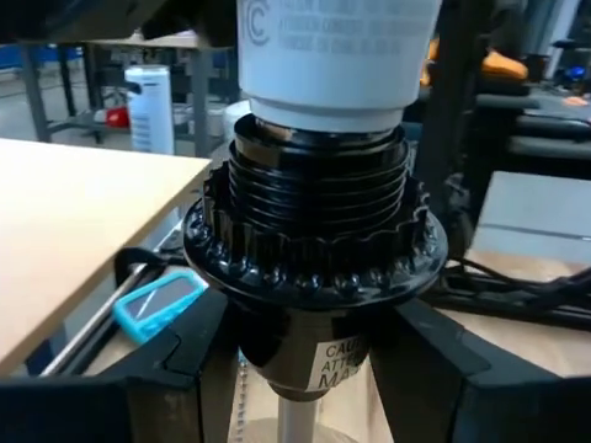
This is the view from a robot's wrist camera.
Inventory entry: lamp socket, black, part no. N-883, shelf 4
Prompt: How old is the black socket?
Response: I can't tell its age from the photo.

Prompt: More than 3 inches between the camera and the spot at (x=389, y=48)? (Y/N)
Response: N

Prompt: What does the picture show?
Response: A black threaded socket with a white cylindrical piece at its top is seen close up in front of the gripper, with tables and workshop clutter behind.

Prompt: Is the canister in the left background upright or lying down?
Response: It is standing upright.

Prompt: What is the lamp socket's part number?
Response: N-883

